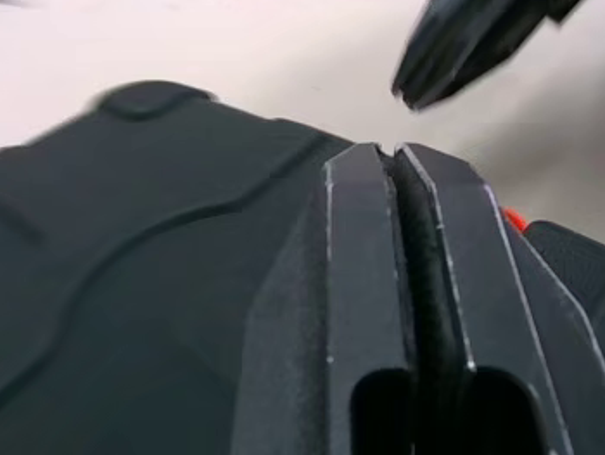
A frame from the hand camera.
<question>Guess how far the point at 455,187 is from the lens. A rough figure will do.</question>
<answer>In camera coordinates, the point at 455,187 has a depth of 0.07 metres.</answer>
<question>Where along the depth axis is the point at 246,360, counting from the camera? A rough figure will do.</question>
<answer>The point at 246,360 is at a depth of 0.06 metres.</answer>
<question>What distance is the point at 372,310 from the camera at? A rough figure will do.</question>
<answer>Seen from the camera, the point at 372,310 lies at a depth of 0.06 metres.</answer>
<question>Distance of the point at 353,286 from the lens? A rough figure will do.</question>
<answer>Looking through the camera, the point at 353,286 is about 0.06 metres away.</answer>
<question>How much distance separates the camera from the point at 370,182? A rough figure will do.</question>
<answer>The point at 370,182 appears at a camera distance of 0.08 metres.</answer>
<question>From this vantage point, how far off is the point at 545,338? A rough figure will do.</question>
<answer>The distance from the camera to the point at 545,338 is 0.06 metres.</answer>
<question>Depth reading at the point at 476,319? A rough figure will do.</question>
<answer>The distance between the camera and the point at 476,319 comes out to 0.06 metres.</answer>
